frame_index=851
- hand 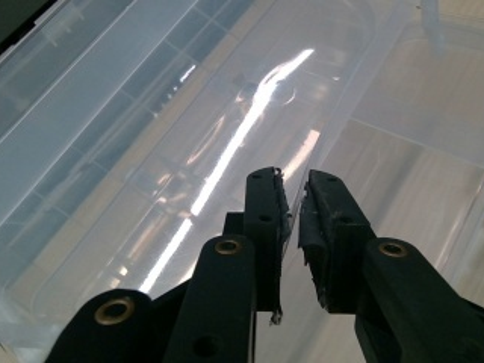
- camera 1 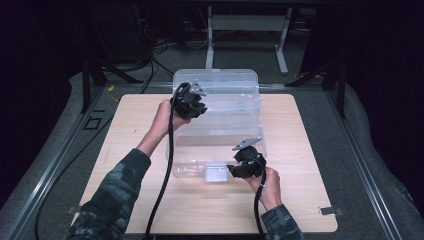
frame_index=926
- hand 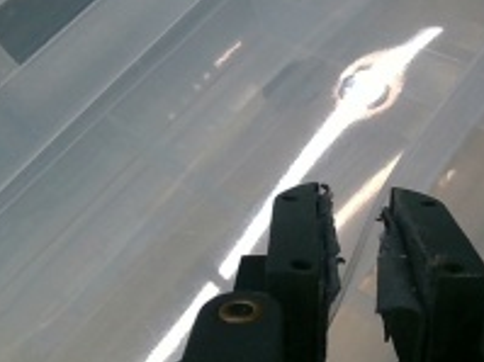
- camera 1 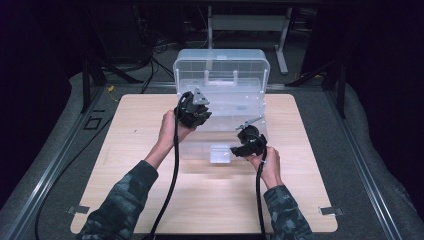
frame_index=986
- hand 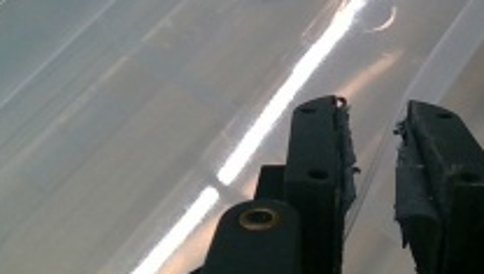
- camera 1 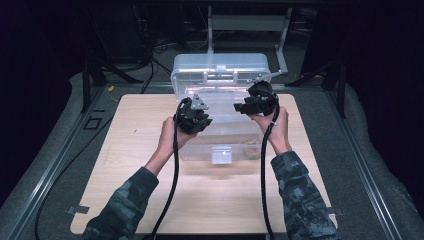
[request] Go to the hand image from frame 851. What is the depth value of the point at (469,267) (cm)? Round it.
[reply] 25
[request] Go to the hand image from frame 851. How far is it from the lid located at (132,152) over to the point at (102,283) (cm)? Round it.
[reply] 13
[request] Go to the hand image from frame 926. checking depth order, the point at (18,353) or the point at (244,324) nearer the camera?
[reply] point at (244,324)
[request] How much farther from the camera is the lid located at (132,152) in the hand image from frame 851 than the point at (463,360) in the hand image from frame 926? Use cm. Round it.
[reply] 27
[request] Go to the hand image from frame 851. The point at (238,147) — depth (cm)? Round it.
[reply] 33
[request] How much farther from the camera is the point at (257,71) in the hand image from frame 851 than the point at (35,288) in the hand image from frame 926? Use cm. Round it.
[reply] 5
